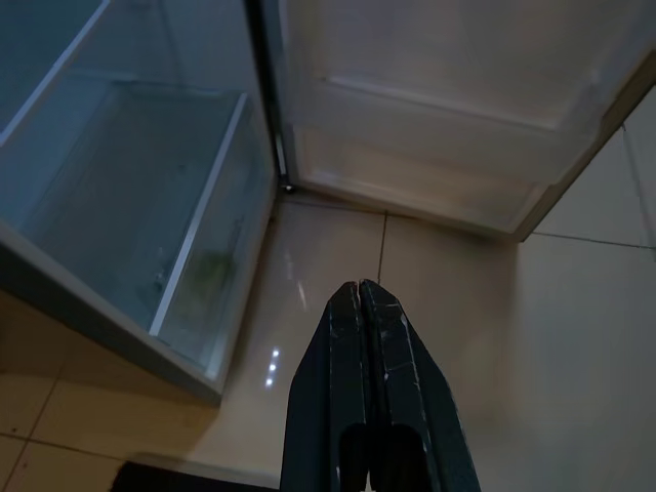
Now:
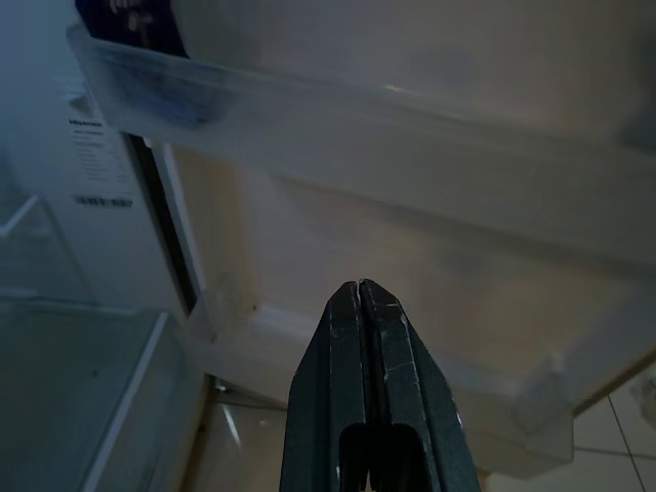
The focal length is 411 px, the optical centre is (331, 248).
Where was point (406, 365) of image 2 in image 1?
on the gripper
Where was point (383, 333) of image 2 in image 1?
on the gripper
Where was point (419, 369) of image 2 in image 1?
on the gripper
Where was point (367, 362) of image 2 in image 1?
on the gripper
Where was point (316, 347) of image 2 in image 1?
on the gripper
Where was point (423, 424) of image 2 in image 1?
on the gripper
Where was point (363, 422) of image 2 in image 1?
on the gripper
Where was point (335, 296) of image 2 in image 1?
on the gripper
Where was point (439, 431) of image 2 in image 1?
on the gripper
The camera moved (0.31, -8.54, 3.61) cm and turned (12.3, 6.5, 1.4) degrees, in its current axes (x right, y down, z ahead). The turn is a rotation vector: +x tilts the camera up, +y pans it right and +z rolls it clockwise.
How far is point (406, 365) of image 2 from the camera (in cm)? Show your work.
Match in image 1: it moves with the camera, so can't triangulate
Depth by eye ≈ 7.5 cm
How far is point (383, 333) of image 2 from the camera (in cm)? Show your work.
Match in image 1: it moves with the camera, so can't triangulate
Depth by eye ≈ 8.1 cm
